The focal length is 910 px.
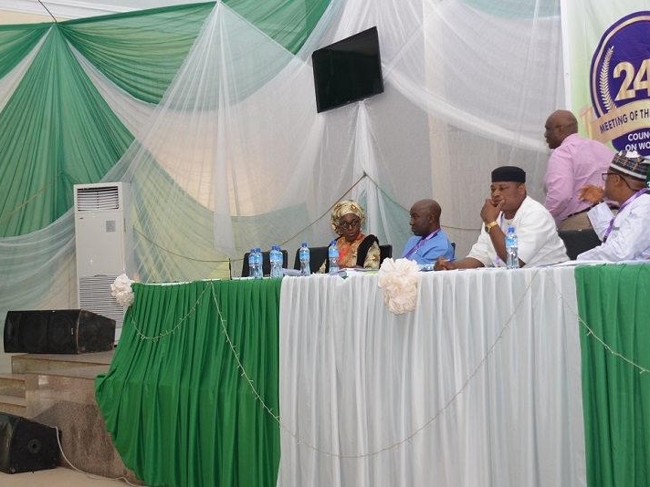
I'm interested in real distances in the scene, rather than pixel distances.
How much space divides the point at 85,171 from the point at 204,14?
2159 millimetres

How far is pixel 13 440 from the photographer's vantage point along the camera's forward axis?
5758mm

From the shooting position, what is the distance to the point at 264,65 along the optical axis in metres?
6.90

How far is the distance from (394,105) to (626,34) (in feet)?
5.98

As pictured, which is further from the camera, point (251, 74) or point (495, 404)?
point (251, 74)

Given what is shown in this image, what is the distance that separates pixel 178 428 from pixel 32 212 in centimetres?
456

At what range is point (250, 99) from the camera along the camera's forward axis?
22.9 ft

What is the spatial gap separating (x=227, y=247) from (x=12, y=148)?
256 cm

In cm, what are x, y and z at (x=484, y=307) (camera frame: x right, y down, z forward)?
(55, 22, 318)

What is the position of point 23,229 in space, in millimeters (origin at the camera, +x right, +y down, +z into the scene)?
(-2806, -132, 8346)

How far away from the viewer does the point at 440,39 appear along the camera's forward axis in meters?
5.76

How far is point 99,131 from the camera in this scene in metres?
8.31

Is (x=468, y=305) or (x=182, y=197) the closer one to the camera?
(x=468, y=305)

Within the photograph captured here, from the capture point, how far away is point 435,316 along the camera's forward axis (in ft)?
10.9

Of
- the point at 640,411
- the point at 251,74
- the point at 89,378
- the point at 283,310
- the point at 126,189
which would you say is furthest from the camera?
the point at 126,189

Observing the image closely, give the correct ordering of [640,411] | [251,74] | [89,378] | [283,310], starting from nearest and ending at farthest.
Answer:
[640,411] < [283,310] < [89,378] < [251,74]

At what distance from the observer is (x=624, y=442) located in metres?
2.77

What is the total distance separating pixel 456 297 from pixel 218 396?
59.5 inches

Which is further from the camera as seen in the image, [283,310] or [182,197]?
[182,197]

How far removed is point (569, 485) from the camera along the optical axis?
2.93 metres

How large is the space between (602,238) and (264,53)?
3.54 m

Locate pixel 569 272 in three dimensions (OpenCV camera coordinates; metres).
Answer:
(0.78, 0.09, 2.95)

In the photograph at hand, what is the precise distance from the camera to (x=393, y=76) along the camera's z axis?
6.32 m
